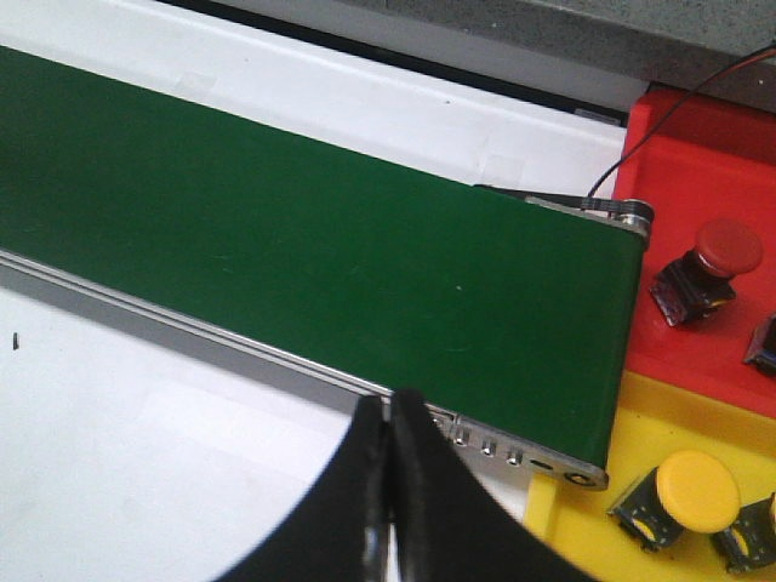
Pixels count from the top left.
Q1. Still short of the yellow-capped button at 699,496 after the jaws advance 7 cm straight ahead? (yes/no)
A1. Yes.

Q2. What horizontal-and-vertical displacement aligns the gripper with the yellow-capped button at 699,496 (cm)?
A2. 14.3 right / 12.4 down

Q3. how far ahead of the gripper tips is the yellow tray at 663,418 along its axis
(Unit: cm) Just the number.
A3. 22.3

Q4. What is the fingertip distance to the red button at 729,245 (cm)? Just the number.
A4. 31.4

Q5. How far left or right of the fingertips is the yellow tray at 663,418 (cm)?
A5. 16.9 right

